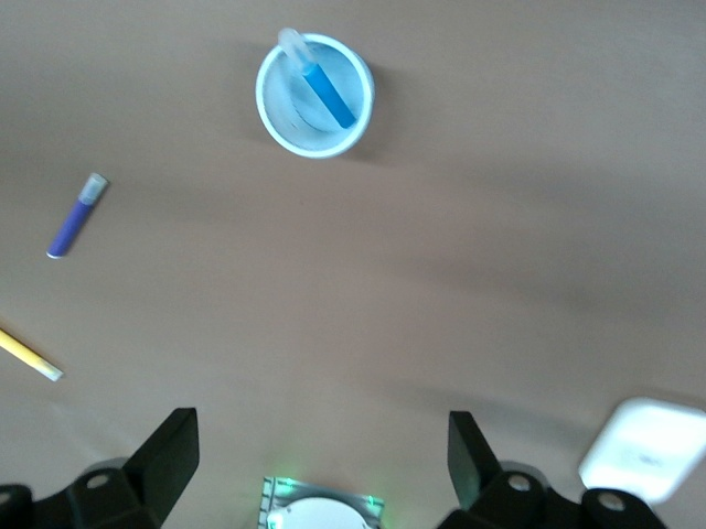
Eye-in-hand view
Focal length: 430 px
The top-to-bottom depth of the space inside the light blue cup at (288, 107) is 9 cm.
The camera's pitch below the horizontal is 64°.
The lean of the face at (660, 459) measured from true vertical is 89°.
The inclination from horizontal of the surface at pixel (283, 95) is 87°.
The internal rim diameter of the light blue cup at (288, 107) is 8 cm.
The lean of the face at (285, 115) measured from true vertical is 2°.
